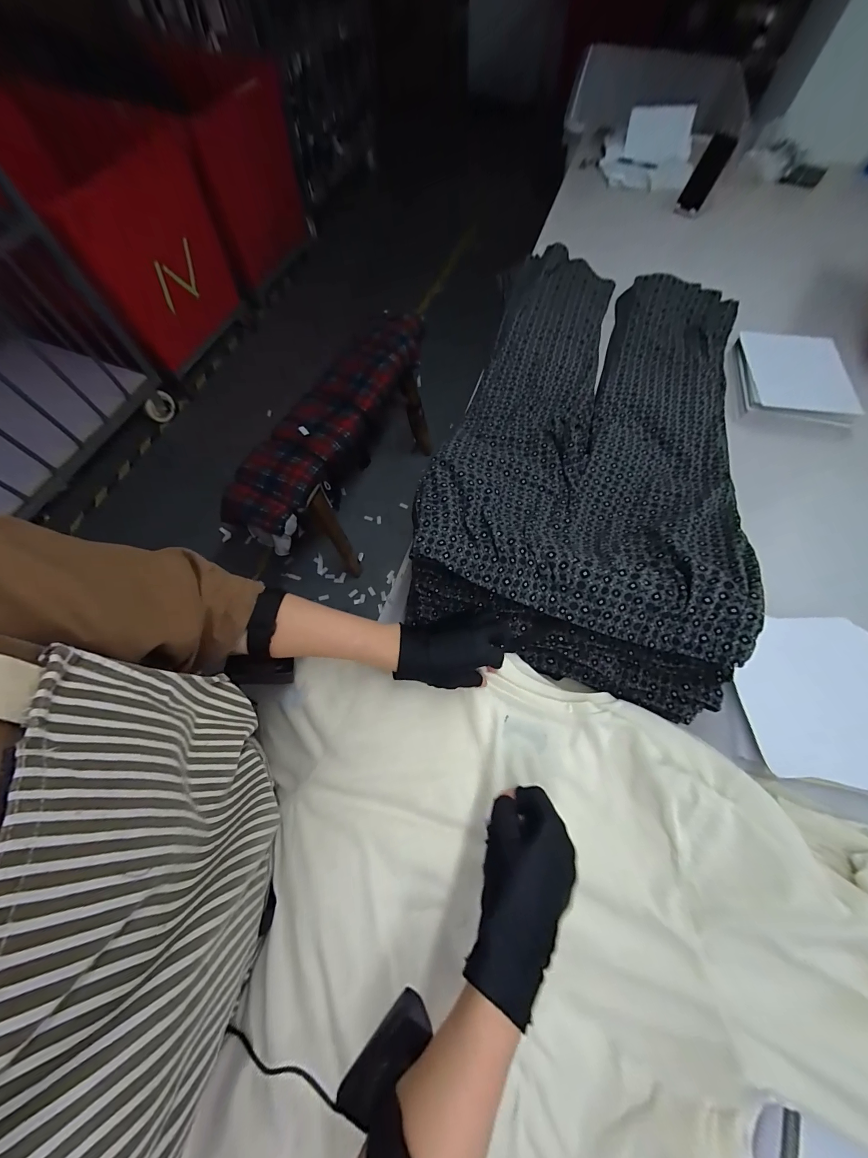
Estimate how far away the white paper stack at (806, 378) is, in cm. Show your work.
Opposite edges: (739, 374), (852, 383)
Physical size ≈ 25.7 cm
Size in pixels = sqrt((852 - 739)^2 + (383 - 374)^2) = 113 px
Focal length ≈ 370 px
Distance from the camera = focal length * physical size / size in pixels = 370 * 25.7 / 113 = 84.2 cm
